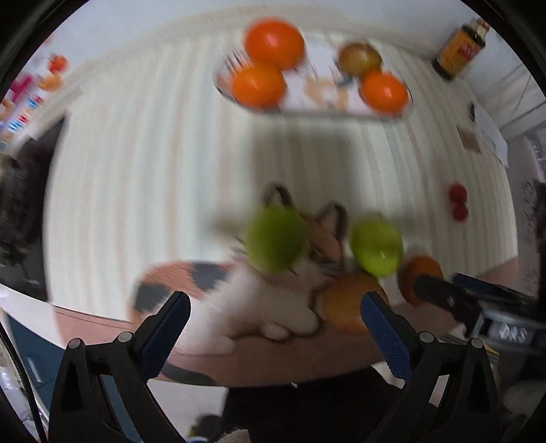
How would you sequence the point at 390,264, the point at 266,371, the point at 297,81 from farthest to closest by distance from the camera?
the point at 297,81 > the point at 266,371 > the point at 390,264

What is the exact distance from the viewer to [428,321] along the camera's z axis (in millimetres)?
218

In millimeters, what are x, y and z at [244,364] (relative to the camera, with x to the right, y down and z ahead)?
(-36, 156, 209)

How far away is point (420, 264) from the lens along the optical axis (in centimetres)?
19.3

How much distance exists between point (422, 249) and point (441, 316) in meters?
0.116

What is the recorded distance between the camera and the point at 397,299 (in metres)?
0.220

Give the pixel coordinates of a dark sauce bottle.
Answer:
[460, 47]

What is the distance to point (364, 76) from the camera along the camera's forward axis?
0.199m

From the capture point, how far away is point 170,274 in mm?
216

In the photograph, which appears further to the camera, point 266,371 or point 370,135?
point 370,135

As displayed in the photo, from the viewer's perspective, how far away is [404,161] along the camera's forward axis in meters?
0.235

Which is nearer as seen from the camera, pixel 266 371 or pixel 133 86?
pixel 266 371

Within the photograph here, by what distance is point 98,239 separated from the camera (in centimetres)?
21.5

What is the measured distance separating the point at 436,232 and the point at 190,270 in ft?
1.059

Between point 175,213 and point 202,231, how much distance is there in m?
0.041

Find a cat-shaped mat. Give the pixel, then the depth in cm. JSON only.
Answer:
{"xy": [259, 306], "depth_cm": 21.5}

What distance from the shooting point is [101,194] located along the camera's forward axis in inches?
8.68

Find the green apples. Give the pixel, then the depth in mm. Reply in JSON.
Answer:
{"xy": [276, 244], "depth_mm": 175}

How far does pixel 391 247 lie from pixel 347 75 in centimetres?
25.5

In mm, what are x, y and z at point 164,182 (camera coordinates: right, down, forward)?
(-134, -60, 224)
